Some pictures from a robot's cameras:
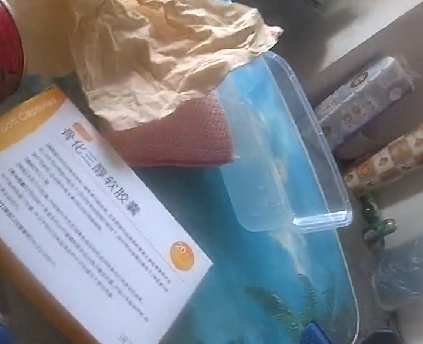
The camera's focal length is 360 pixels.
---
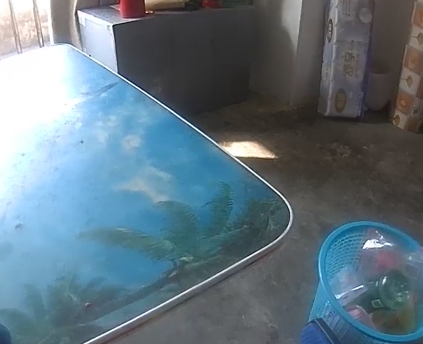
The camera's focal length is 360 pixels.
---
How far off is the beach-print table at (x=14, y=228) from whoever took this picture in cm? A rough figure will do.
Roughly 24 cm.
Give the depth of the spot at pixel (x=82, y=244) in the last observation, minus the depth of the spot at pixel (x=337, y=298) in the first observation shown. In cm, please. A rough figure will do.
-6 cm.
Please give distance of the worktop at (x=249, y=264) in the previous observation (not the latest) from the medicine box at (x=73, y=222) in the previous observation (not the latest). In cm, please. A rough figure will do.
Roughly 14 cm.
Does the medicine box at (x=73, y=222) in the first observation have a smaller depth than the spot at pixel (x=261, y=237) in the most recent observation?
Yep.
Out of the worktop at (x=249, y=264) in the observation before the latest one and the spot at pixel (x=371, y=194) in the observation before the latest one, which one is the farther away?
The spot at pixel (x=371, y=194) in the observation before the latest one.
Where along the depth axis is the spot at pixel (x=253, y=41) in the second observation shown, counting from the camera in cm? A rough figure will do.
Roughly 131 cm.
